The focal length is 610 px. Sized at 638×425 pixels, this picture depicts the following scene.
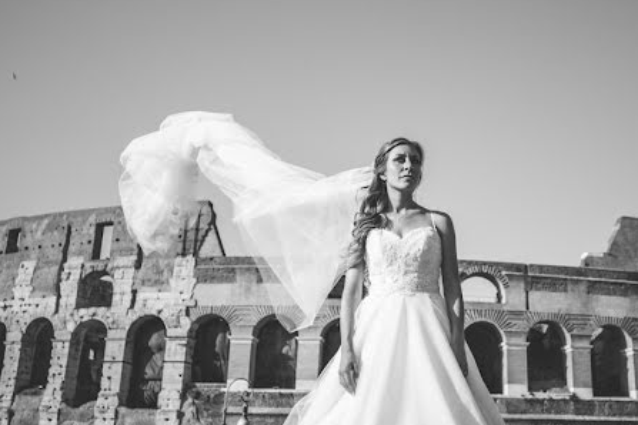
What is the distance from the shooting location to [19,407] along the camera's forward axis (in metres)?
19.9

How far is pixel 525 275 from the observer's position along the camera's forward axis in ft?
58.3

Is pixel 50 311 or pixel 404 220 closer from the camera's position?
pixel 404 220

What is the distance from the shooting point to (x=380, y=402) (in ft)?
8.61

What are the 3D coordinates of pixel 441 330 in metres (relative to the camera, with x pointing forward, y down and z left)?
(2.92, 0.59, -0.61)

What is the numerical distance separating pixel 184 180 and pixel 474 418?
2.55 m

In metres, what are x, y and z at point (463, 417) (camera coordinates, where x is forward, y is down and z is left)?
(2.59, 0.91, -0.64)

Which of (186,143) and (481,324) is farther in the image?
(481,324)

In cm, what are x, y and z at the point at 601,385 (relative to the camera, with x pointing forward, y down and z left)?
(1833, 560, -910)

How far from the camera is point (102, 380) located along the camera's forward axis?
62.6 ft

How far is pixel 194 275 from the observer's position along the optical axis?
19.0 meters

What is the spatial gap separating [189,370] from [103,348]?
15.5ft

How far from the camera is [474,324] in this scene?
692 inches

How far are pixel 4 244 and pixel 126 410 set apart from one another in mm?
8396

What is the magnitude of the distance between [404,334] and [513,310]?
15.6m

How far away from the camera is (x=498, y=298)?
1772 centimetres

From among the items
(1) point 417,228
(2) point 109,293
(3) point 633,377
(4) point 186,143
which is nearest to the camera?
(1) point 417,228

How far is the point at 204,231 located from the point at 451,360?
17.7m

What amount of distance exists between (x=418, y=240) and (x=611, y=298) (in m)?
17.0

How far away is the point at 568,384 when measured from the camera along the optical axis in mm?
16863

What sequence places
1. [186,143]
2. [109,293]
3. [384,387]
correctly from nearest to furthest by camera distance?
[384,387]
[186,143]
[109,293]

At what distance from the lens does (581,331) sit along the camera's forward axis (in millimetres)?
17258

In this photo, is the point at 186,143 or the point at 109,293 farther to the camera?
the point at 109,293
